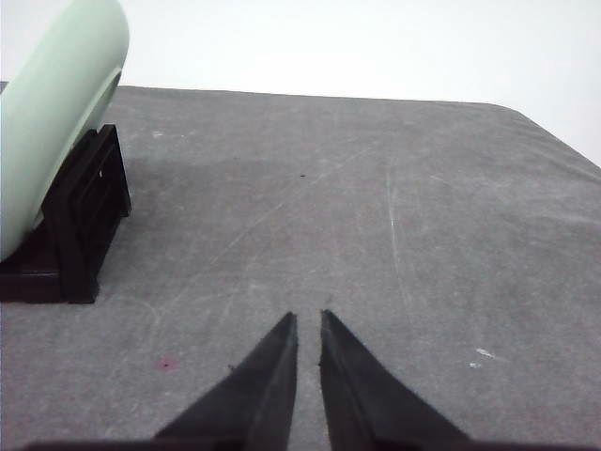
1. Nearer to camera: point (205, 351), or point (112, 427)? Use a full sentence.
Comparing point (205, 351) and point (112, 427), the smaller distance from the camera belongs to point (112, 427).
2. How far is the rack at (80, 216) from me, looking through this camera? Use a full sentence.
From the viewpoint of this photo, the rack at (80, 216) is 10.3 inches away.
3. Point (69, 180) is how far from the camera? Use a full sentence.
Point (69, 180) lies at roughly 9.8 inches from the camera.
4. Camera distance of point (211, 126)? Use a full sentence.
Point (211, 126) appears at a camera distance of 21.9 inches.
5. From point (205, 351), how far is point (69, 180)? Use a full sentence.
As the crow flies, point (205, 351) to point (69, 180) is 5.0 inches.
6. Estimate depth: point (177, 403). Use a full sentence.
Point (177, 403) is at a depth of 8.9 inches.
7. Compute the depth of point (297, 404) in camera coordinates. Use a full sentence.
Along the camera's viewing axis, point (297, 404) is 9.1 inches out.
